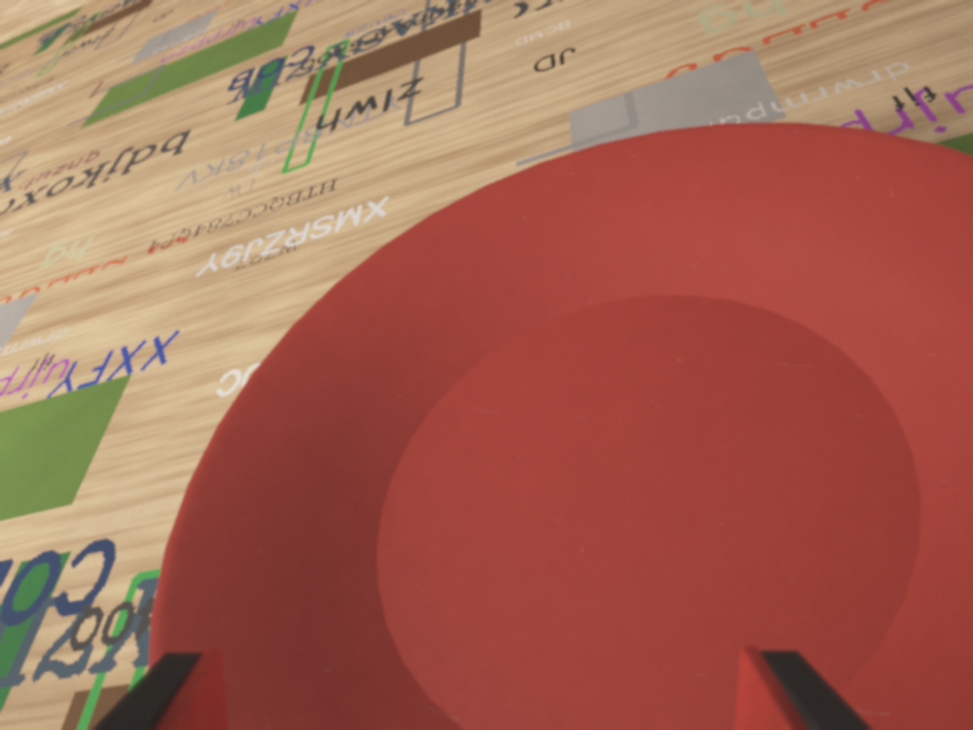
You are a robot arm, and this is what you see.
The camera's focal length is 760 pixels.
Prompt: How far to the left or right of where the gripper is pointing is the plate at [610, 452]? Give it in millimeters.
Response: right: 29 millimeters

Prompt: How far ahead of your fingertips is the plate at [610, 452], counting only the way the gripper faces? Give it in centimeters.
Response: 7.8 centimeters

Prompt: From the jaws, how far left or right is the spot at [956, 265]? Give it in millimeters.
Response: right: 97 millimeters

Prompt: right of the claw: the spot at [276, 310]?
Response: no

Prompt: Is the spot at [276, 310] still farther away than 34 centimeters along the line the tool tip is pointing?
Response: no

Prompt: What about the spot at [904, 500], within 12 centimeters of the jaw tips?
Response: yes

